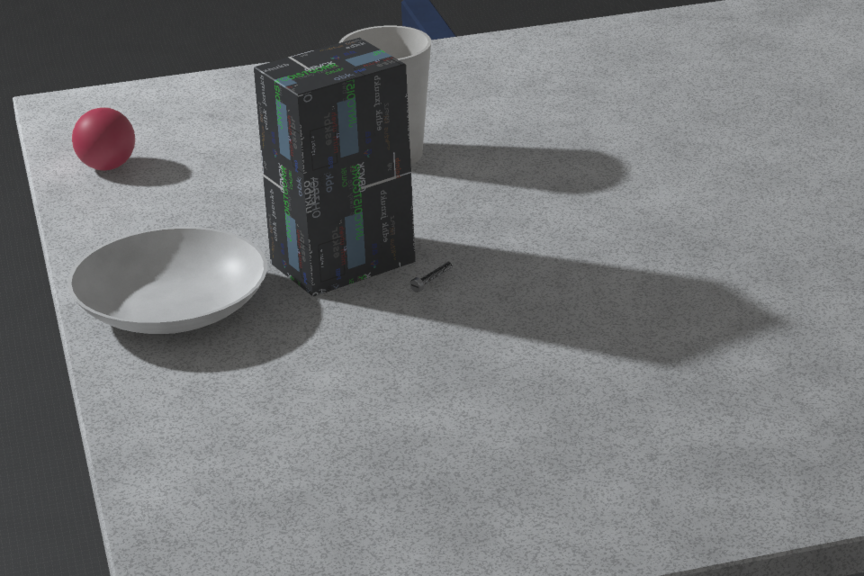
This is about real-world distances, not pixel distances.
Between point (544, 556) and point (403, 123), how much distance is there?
43.4 cm

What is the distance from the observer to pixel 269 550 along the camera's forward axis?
136.3cm

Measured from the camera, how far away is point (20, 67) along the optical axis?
155.70 inches

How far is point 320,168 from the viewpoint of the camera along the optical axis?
1.612 metres

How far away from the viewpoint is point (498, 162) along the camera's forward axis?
6.111ft

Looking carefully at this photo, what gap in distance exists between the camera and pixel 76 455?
277.1cm

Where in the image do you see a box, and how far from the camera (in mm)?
(336, 164), 1619 mm

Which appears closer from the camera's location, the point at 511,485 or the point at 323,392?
the point at 511,485

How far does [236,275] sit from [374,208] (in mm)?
125

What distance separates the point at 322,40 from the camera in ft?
13.159

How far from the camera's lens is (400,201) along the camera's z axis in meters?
1.669

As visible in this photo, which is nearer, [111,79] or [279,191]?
[279,191]

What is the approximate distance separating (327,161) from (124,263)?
0.200 meters

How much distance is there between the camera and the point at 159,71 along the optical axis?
3.909m

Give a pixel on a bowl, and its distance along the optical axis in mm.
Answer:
(167, 279), 1686 mm

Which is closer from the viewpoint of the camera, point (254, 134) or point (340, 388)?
point (340, 388)

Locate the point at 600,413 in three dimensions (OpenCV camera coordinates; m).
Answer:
(0.122, 0.090, 1.493)

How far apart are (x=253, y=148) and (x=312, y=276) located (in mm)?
292

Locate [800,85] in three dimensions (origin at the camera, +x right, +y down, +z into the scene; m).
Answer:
(0.353, -0.195, 1.986)
